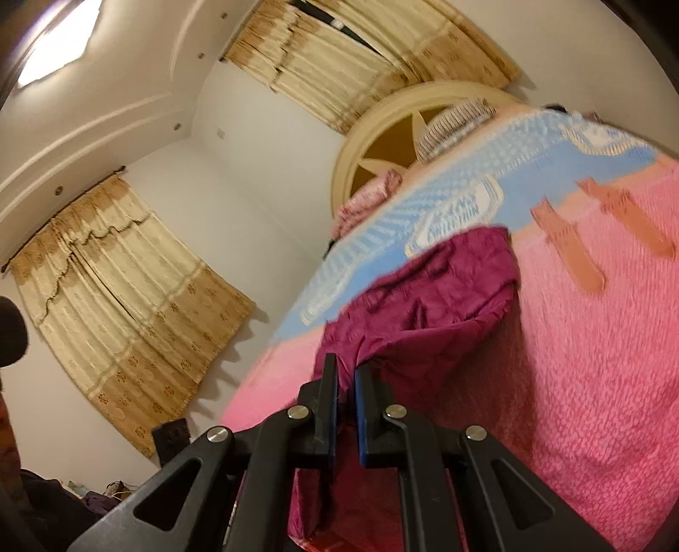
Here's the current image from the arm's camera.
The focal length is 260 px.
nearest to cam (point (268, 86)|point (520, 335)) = Point (520, 335).
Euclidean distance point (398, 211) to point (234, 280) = 1.55 meters.
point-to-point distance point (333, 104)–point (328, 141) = 0.32 meters.
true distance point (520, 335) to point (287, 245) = 2.50 meters.
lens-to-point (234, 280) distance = 2.08 meters.
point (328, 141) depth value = 1.87 meters.
